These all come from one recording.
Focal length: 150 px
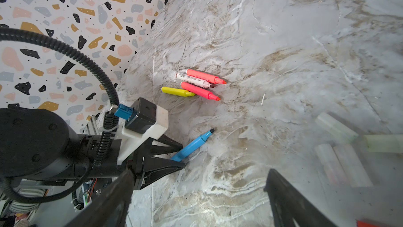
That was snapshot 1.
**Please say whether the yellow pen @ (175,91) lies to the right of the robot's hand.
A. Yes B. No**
B

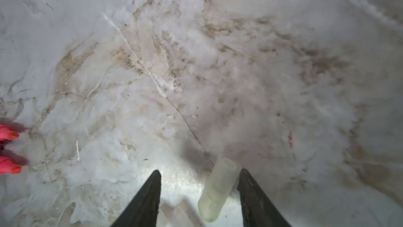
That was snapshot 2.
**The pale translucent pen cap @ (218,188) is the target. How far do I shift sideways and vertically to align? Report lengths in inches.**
Right: 0.5 inches; down: 0.5 inches.

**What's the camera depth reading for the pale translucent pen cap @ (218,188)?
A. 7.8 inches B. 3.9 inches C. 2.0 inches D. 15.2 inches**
B

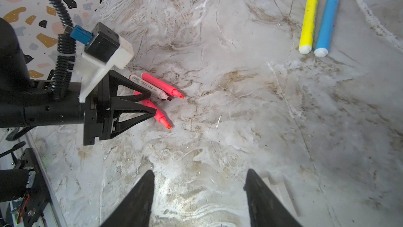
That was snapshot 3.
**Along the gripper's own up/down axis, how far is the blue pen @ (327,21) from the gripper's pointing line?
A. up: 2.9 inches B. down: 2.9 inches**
A

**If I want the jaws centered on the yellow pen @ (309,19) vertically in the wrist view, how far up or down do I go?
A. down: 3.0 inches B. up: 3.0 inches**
B

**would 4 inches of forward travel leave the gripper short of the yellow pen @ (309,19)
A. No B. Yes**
B

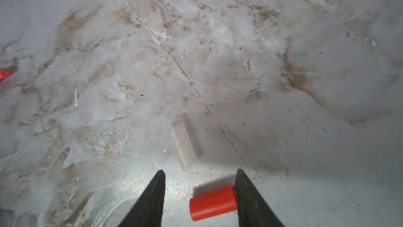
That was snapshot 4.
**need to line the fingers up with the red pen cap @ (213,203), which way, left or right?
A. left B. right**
B

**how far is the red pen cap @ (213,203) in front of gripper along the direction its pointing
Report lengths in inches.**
0.4 inches.

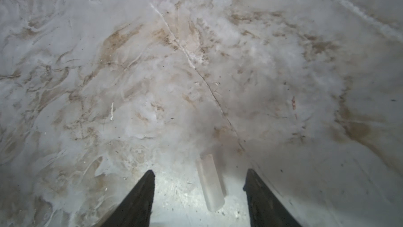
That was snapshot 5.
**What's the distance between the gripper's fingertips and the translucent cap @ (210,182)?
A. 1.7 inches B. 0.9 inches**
A

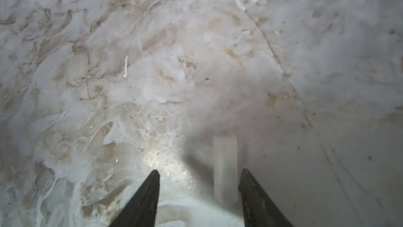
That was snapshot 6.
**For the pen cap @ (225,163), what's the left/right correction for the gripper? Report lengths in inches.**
Right: 0.7 inches.

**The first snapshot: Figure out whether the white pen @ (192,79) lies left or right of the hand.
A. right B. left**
B

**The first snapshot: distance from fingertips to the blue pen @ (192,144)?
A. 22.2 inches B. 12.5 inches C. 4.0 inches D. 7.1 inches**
D

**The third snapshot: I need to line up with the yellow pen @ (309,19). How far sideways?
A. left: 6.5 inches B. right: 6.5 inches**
B

